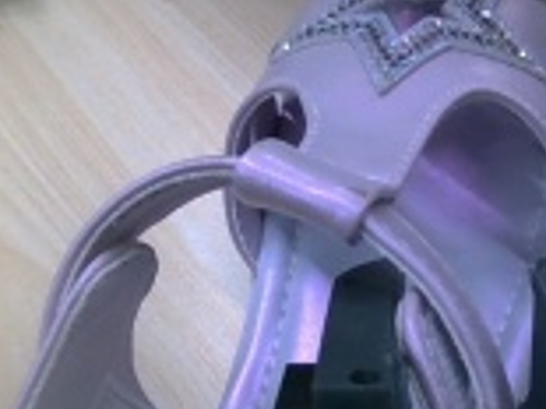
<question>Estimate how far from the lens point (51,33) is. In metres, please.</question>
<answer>About 0.250m.</answer>
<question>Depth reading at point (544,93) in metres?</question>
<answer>0.111m or so.</answer>
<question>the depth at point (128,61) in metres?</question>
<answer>It's about 0.231m away.</answer>
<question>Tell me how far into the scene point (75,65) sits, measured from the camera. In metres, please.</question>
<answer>It's about 0.236m away.</answer>
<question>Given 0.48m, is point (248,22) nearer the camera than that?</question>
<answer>Yes</answer>
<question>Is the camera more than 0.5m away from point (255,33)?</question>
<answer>No</answer>
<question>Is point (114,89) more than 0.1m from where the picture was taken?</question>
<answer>Yes</answer>
